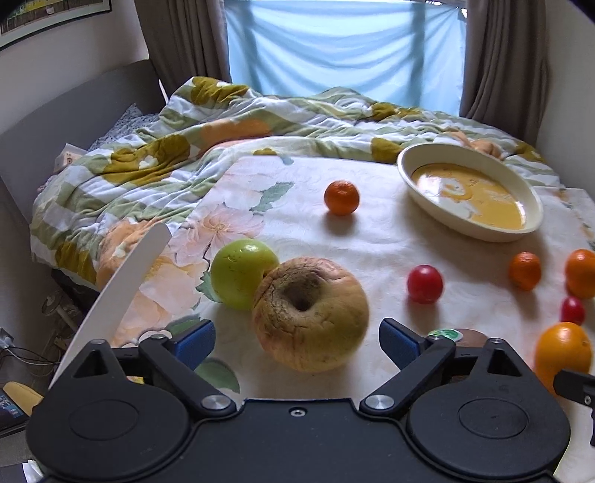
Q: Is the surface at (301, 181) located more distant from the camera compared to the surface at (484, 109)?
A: No.
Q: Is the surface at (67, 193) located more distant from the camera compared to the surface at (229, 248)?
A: Yes.
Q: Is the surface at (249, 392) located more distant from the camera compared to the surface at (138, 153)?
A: No.
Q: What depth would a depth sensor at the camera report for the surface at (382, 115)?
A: 39.1 inches from the camera.
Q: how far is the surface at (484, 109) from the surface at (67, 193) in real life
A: It comes to 71.3 inches.
